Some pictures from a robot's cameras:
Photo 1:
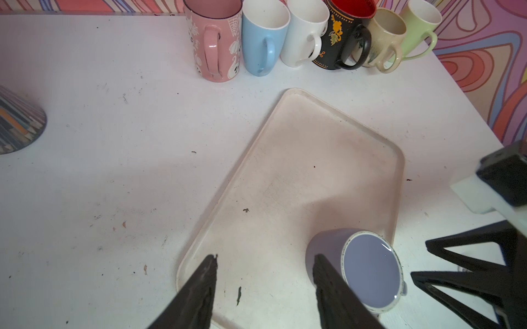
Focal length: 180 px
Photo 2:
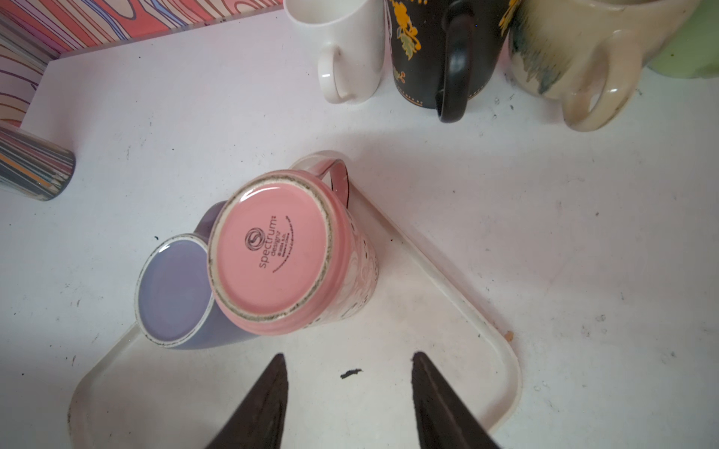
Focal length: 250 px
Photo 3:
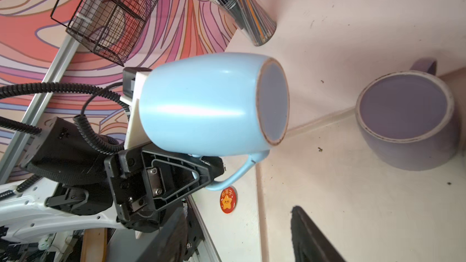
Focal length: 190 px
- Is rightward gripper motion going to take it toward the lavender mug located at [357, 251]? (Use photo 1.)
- Yes
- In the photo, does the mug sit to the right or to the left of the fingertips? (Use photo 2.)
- Right
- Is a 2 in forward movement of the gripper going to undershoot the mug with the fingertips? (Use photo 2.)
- Yes
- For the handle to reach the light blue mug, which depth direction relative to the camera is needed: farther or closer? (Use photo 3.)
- Closer
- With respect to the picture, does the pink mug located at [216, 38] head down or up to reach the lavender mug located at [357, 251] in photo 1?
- Down
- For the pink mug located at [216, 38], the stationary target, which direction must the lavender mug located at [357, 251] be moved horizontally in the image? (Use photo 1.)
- Left
